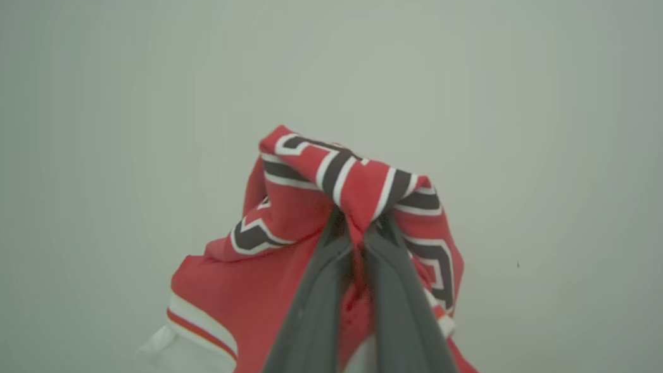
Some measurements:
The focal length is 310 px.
Q1. Find the distance between the spot at 480,249 and the camera.
A1. 407 millimeters

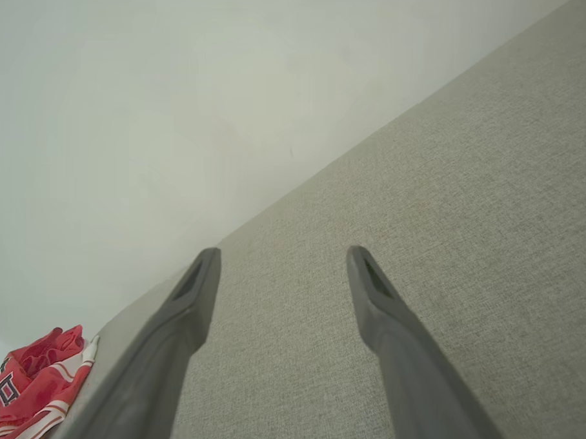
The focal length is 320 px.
Q2. Find the distance between the spot at 249,385 and the camera.
A2. 232 millimeters

